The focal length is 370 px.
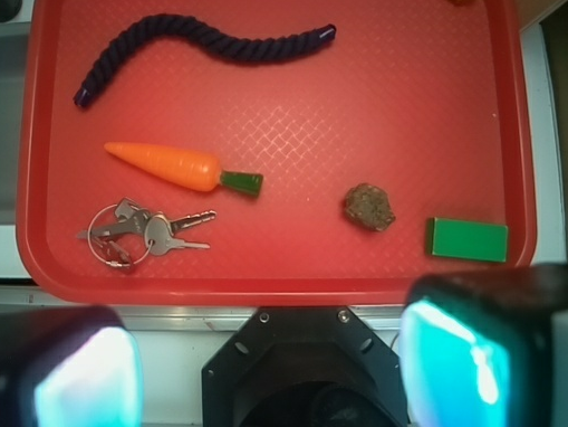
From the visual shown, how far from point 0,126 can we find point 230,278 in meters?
0.244

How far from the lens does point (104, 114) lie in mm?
301

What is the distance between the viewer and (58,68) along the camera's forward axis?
30.0 centimetres

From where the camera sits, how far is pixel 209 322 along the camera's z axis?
11.82 inches

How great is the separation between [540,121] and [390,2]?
0.174 metres

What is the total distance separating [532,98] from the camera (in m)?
0.324

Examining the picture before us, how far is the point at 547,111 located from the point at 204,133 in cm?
31.0

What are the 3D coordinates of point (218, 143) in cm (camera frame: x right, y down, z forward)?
(-5.5, -5.8, 30.4)

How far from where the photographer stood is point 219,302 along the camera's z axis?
28.9 cm

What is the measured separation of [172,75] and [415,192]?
22.9 centimetres

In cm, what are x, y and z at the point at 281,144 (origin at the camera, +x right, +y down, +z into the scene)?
(-0.2, -5.7, 30.7)

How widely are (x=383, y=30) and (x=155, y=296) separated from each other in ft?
0.968

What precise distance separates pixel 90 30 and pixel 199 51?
9.9 centimetres

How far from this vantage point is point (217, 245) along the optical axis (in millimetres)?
300

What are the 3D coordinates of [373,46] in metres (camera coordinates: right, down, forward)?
(0.078, -0.145, 0.314)

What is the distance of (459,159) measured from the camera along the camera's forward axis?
0.315m

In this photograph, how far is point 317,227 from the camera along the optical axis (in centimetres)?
30.5

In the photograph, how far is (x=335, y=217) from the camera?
0.307m
